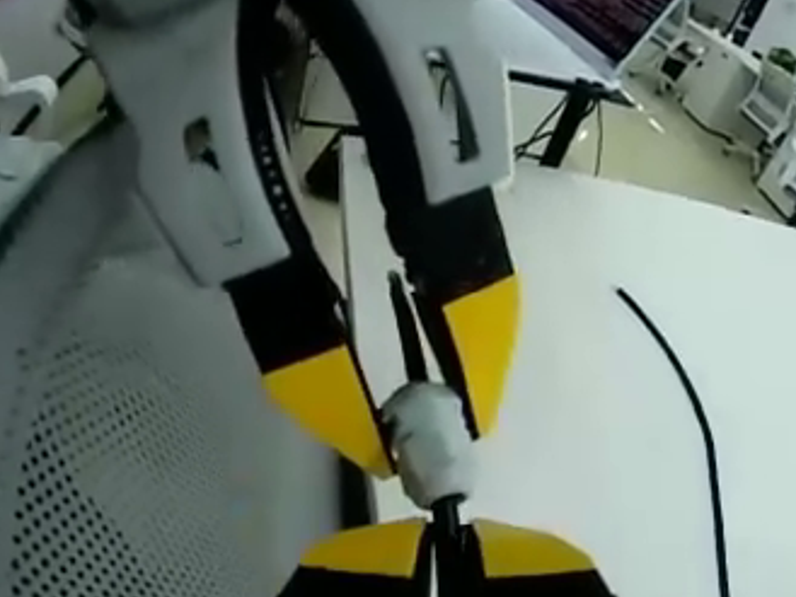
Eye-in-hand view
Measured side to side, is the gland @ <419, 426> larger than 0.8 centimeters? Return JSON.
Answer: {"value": true}
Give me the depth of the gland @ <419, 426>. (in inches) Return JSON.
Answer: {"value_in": 4.7}
